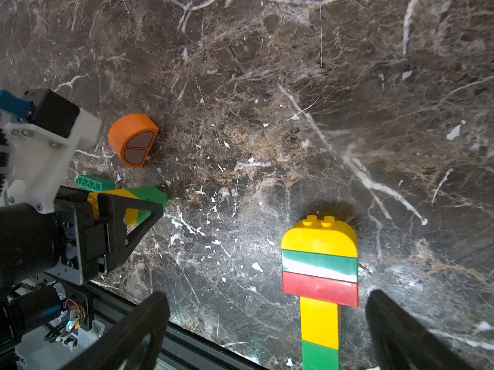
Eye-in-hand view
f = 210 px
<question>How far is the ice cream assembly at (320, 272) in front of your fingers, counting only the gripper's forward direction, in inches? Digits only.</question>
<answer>2.5</answer>
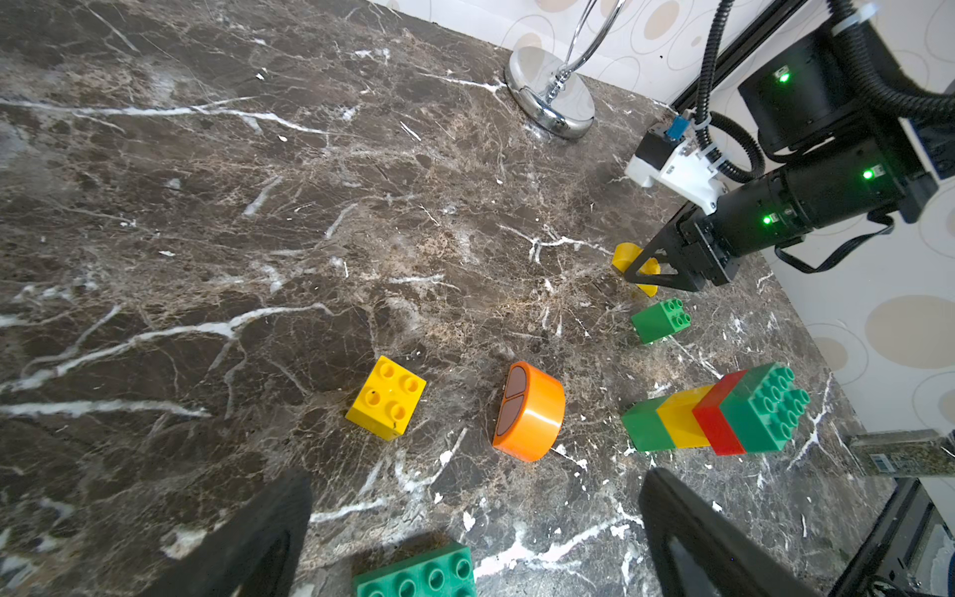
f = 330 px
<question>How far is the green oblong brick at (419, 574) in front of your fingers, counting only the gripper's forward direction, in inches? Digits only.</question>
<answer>1.4</answer>
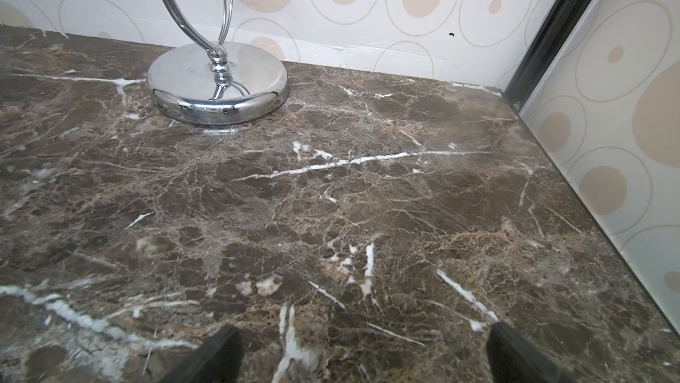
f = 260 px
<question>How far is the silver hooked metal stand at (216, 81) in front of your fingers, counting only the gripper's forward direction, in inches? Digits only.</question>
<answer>9.2</answer>
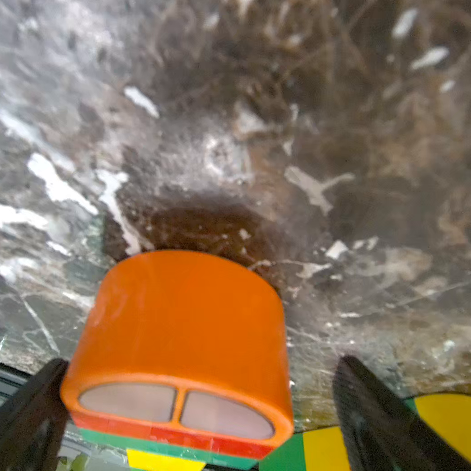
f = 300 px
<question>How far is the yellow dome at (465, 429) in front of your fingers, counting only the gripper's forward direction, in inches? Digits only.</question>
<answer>0.3</answer>
